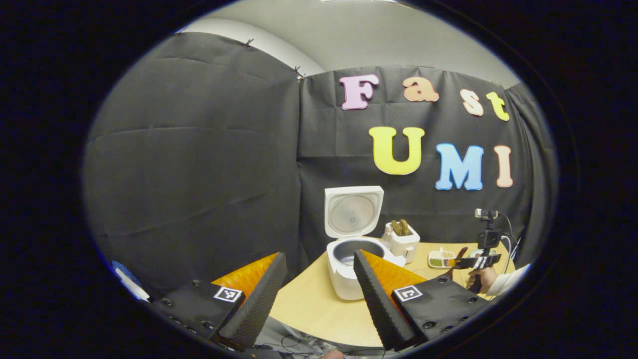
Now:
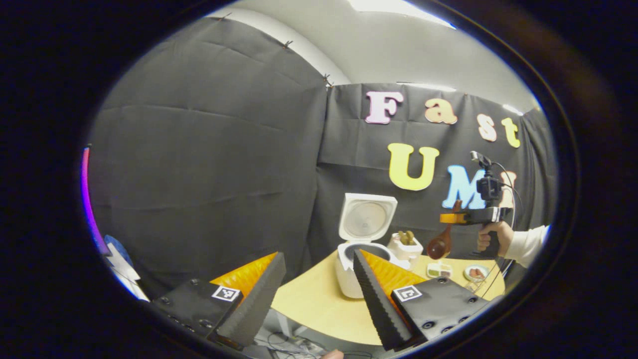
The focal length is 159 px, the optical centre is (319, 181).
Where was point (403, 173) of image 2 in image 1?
[389, 158]
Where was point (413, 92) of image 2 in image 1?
[388, 73]
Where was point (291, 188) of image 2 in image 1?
[273, 188]
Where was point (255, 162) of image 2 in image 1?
[230, 167]
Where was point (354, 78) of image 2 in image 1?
[328, 66]
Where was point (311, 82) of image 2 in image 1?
[280, 76]
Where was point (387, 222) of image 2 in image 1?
[376, 213]
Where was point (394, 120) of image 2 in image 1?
[372, 103]
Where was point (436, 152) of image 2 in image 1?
[421, 132]
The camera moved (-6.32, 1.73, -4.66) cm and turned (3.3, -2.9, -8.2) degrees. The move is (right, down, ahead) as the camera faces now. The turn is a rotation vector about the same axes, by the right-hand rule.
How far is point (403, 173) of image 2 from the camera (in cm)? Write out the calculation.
In image 1: (389, 158)
Lens distortion: too large to triangulate
Depth by eye ≈ 91.4 cm
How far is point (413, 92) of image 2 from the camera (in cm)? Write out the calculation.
In image 1: (388, 73)
Lens distortion: too large to triangulate
Depth by eye ≈ 89.0 cm
